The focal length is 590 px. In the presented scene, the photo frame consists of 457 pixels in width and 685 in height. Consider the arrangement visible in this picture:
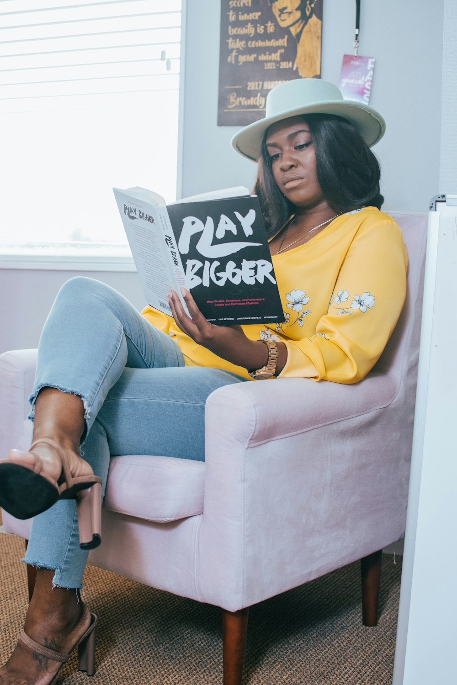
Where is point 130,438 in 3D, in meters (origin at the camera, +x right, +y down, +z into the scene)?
(-0.17, 0.16, 1.00)

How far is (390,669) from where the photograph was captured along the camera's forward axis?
1.01 m

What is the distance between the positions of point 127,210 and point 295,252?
0.39 meters

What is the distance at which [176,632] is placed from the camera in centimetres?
112

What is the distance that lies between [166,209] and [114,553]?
22.9 inches

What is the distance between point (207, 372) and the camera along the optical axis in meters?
1.07

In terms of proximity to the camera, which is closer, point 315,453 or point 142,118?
point 315,453

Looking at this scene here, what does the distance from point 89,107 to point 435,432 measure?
193cm

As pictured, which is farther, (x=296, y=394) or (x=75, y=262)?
(x=75, y=262)

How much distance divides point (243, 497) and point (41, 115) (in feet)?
6.28

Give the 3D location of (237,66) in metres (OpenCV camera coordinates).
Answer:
(0.03, -0.88, 1.88)

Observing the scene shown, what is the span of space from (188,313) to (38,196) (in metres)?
1.54

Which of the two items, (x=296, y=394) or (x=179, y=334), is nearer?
(x=296, y=394)

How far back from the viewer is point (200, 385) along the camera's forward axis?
40.3 inches

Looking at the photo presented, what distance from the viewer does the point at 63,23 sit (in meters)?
2.15

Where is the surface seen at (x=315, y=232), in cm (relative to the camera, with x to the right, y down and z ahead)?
(19, -24, 127)

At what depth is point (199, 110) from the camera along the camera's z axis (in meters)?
1.93

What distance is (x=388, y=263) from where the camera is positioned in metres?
1.10

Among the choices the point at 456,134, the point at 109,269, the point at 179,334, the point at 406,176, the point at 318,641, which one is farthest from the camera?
the point at 109,269

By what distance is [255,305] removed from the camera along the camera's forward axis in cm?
96

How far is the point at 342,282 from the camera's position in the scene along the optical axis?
1102mm

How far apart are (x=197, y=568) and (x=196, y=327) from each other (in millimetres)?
381

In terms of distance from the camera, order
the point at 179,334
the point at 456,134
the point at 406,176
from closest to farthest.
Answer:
the point at 456,134
the point at 179,334
the point at 406,176
